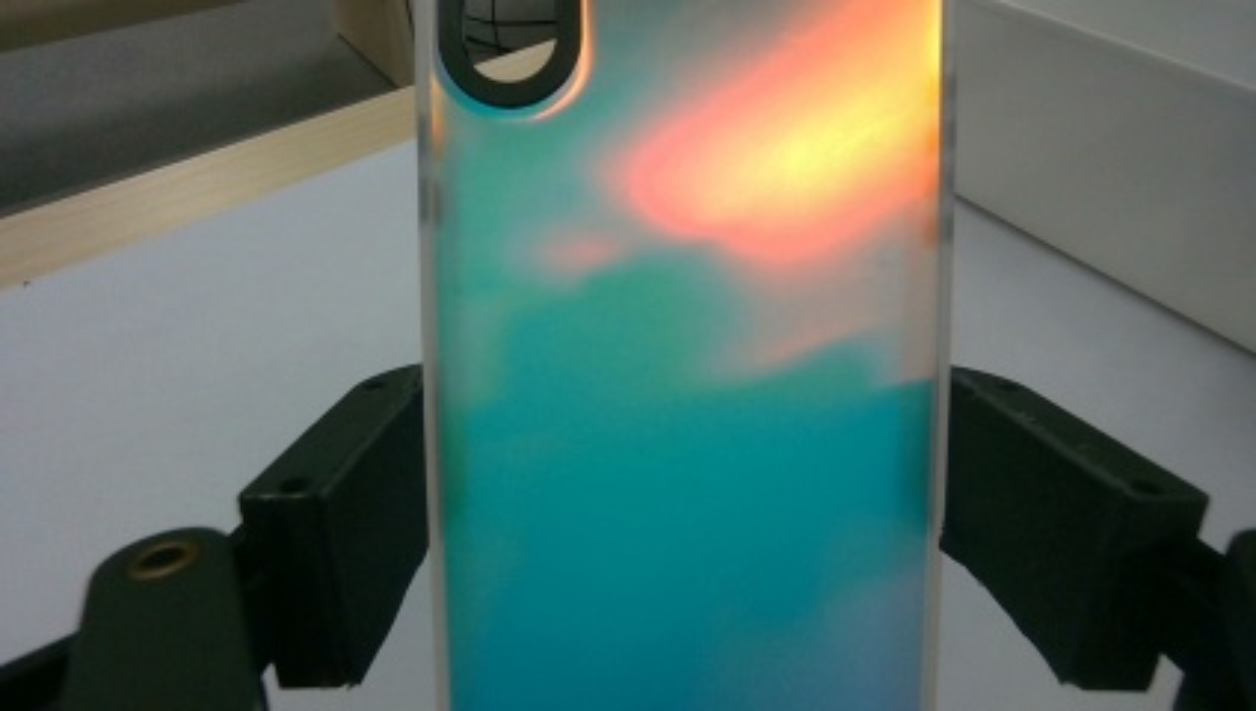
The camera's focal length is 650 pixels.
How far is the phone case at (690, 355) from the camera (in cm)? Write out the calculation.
Physical size ≈ 6.1 cm
Endpoints: (428, 355), (943, 355)
Apparent size = 943 − 428 = 515 px
Depth = focal length × physical size / apparent size = 650 × 6.1 / 515 = 7.7 cm
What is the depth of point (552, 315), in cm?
7.5
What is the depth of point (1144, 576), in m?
0.065
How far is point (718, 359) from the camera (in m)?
0.075
